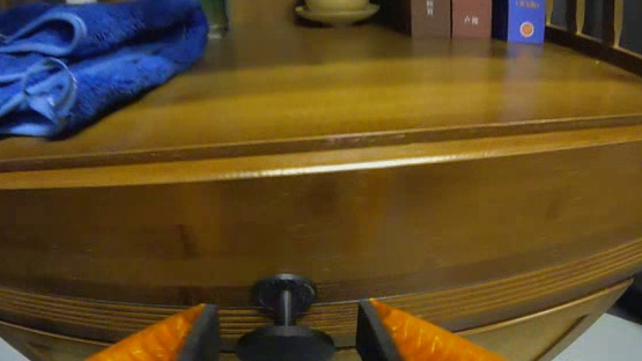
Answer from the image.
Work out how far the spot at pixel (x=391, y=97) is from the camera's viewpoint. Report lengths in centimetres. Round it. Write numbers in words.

sixteen centimetres

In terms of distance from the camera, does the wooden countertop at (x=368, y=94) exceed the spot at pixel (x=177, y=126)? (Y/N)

Y

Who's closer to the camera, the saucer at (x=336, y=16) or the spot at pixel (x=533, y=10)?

the spot at pixel (x=533, y=10)

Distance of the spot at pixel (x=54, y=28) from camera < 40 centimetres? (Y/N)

Y

